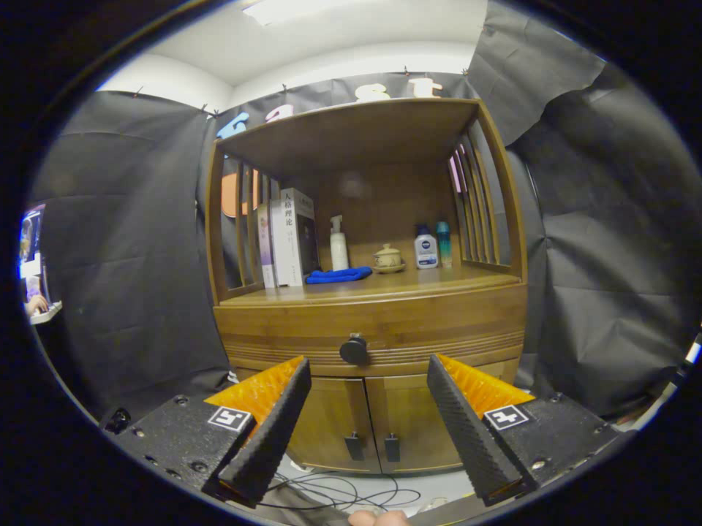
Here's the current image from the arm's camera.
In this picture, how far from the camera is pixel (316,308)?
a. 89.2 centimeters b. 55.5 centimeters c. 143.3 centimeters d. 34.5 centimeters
d
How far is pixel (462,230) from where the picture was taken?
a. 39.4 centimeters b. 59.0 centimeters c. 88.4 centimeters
b
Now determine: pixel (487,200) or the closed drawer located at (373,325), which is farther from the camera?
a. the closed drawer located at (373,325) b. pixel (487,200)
b
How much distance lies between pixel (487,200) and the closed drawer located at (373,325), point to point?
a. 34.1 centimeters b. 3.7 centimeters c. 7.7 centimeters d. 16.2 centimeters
a
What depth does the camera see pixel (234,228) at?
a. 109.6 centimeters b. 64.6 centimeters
a
